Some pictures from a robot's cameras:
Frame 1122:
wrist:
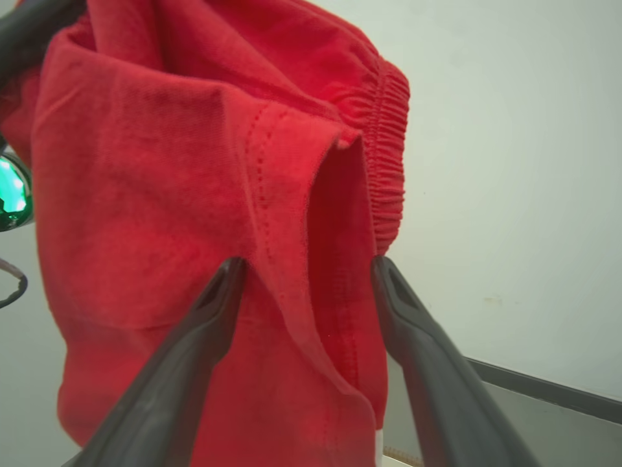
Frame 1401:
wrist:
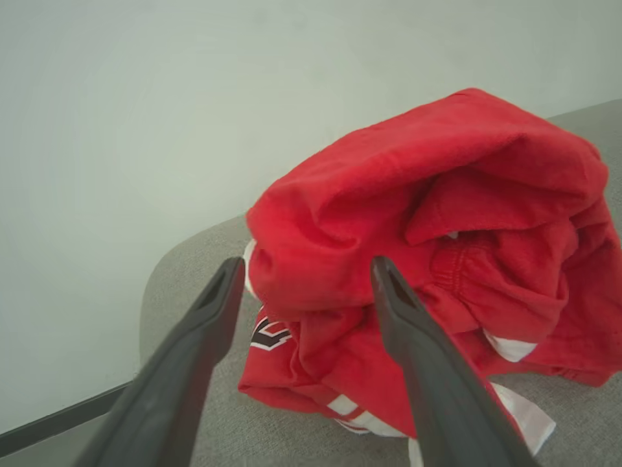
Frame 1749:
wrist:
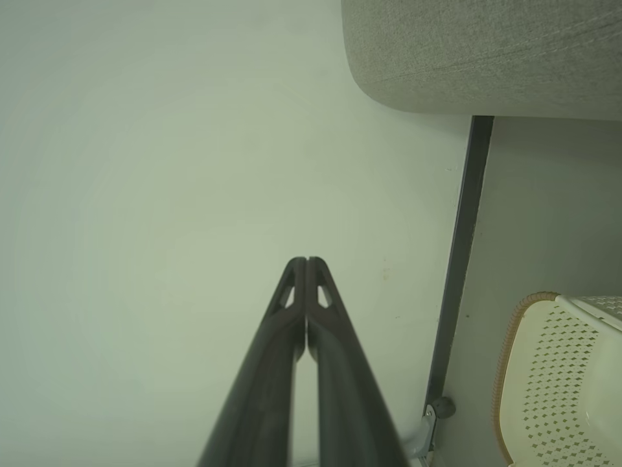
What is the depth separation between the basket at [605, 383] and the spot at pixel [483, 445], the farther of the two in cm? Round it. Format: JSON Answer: {"estimate_cm": 31}
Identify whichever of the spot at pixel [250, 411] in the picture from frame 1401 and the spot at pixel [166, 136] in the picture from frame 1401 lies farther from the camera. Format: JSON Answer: {"estimate": "spot at pixel [166, 136] in the picture from frame 1401"}
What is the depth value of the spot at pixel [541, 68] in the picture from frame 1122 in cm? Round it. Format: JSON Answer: {"estimate_cm": 41}
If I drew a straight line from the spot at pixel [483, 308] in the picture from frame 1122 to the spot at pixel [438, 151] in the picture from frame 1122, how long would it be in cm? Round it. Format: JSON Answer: {"estimate_cm": 32}
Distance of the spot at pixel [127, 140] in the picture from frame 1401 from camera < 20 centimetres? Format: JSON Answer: {"estimate": false}
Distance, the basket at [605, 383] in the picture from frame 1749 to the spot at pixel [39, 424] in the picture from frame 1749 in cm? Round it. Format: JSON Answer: {"estimate_cm": 113}
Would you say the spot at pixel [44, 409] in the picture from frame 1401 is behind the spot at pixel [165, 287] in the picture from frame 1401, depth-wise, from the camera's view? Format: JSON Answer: {"estimate": true}
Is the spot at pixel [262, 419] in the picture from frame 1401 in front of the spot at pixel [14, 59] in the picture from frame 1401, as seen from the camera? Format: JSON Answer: {"estimate": true}
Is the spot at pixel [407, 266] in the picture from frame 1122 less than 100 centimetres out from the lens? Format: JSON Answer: {"estimate": true}
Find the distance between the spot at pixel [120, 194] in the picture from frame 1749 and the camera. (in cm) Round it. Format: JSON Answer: {"estimate_cm": 56}
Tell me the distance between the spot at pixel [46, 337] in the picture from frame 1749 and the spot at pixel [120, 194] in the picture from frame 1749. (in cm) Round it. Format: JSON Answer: {"estimate_cm": 35}
